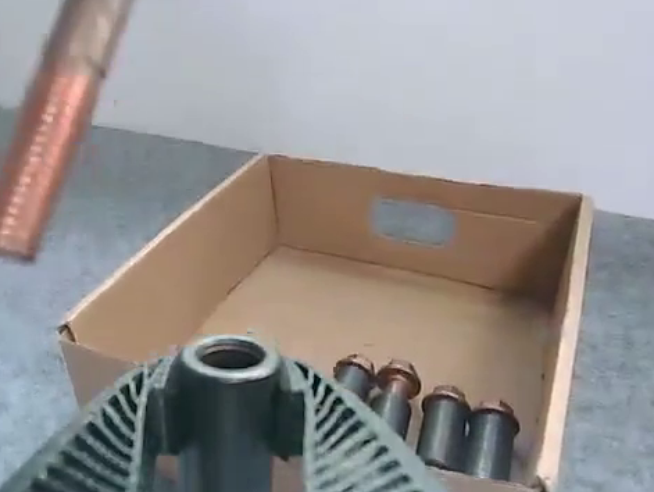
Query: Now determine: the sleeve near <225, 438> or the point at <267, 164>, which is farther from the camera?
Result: The point at <267, 164>
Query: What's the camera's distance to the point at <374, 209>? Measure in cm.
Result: Approx. 36.4 cm
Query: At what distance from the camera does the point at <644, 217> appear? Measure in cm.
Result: Approx. 43.1 cm
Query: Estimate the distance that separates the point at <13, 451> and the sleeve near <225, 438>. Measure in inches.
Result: Approx. 8.2 in
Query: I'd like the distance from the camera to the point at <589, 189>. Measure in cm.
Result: Approx. 43.7 cm
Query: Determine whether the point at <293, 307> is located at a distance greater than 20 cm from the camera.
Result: Yes
